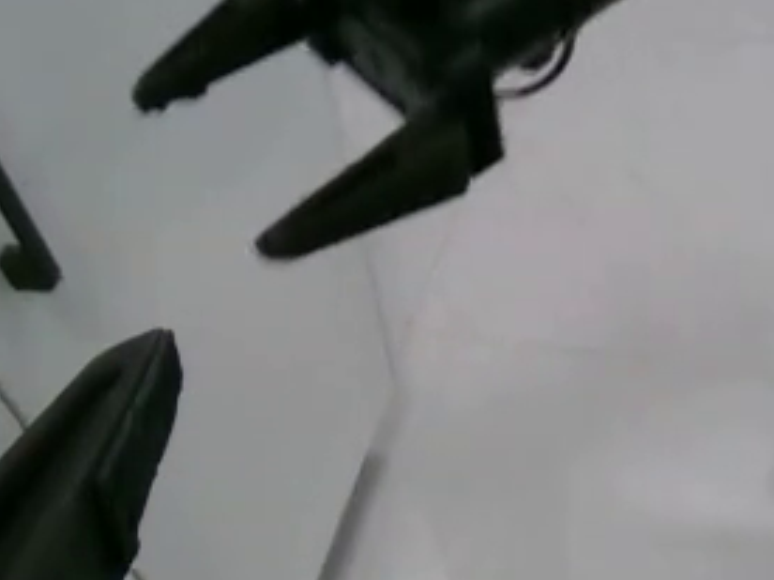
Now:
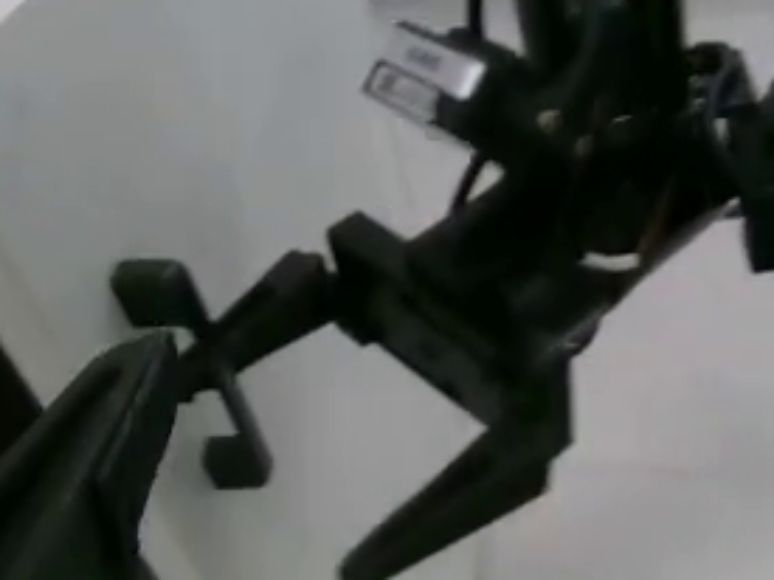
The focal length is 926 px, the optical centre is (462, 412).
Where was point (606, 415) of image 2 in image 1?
[525, 295]
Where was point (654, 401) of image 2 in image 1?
[572, 285]
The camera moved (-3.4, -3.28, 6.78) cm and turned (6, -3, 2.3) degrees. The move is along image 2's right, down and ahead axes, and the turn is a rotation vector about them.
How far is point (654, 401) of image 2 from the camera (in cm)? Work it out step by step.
Match in image 1: (572, 285)
Lens distortion: small
With the camera's turn undone = (572, 285) rotated by (-6, 3, -2.3) degrees = (617, 377)
Shift in x = 617 - 654 = -37 px
Pixels from centre = 617 - 462 = 155 px
Depth = (focal length × move right - pixels from centre × move ahead) / shift = (926 × (-3.4) - 155 × 6.78) / (-37) = (-3148.4 - 1050.9) / (-37) = -4199.3 / (-37) = 113.5 cm
